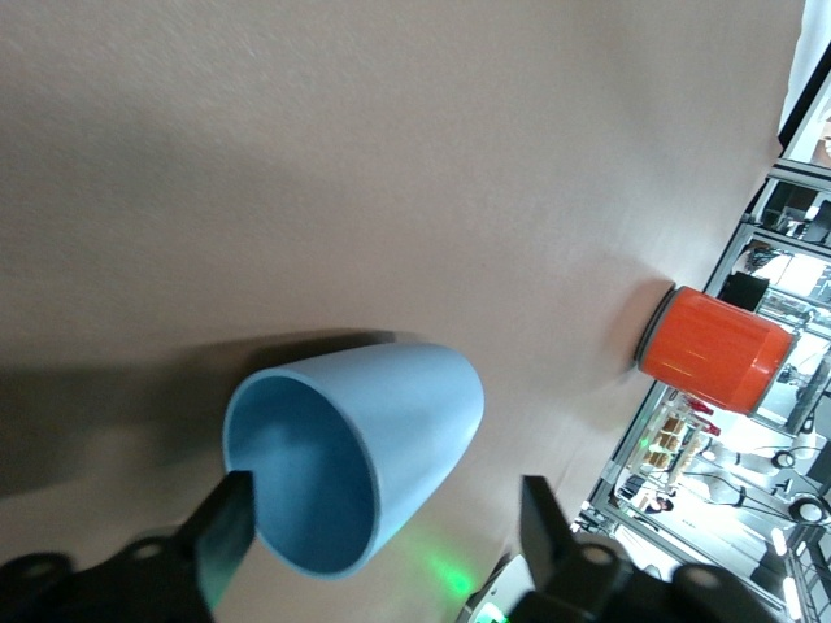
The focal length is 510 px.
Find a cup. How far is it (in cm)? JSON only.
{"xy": [370, 454], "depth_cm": 15.4}
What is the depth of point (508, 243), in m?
0.313
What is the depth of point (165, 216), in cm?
13.8
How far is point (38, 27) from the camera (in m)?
0.102
